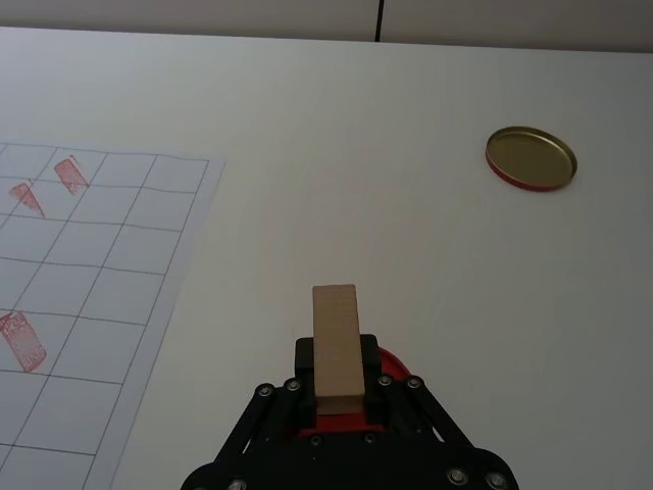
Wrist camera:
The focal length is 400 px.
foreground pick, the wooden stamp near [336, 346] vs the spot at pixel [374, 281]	the wooden stamp near [336, 346]
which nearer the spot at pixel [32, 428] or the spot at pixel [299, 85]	the spot at pixel [32, 428]
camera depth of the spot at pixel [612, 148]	11.6 in
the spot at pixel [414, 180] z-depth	10.9 in
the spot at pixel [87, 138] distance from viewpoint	11.6 in
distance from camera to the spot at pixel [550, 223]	10.3 in
